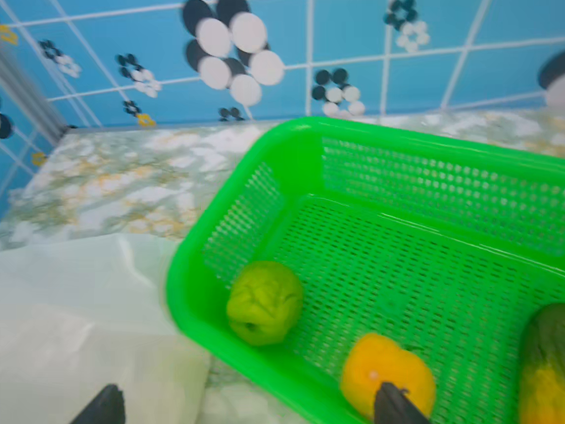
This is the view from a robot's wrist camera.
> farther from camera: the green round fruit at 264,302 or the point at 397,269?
The farther one is the point at 397,269.
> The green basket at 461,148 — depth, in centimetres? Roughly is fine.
The depth is 32 cm.
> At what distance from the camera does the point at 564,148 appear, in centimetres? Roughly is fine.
I'd say 42 cm.
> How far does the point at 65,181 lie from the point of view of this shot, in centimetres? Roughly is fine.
It's roughly 57 cm from the lens.
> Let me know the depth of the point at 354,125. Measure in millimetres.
Close to 370 mm.
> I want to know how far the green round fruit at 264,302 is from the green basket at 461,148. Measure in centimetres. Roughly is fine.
Close to 22 cm.
